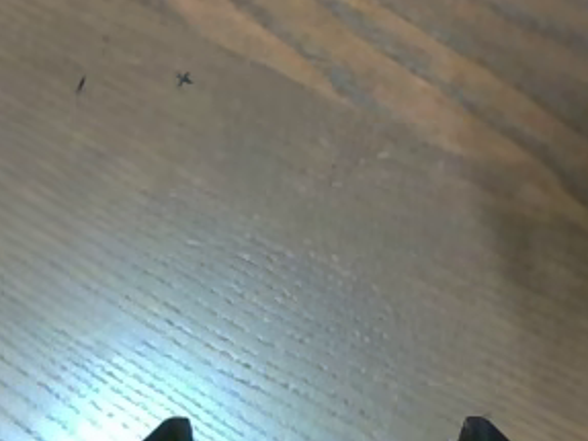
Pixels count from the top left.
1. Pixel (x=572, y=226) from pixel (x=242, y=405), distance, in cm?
roughly 12.4cm
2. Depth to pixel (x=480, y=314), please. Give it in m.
Looks like 0.214m.
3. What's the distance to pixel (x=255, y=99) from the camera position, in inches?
The depth is 9.2in.
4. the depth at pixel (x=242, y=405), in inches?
Close to 8.8in.
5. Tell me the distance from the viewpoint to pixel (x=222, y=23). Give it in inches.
It's about 9.3in away.
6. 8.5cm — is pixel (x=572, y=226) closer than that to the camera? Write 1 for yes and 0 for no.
0
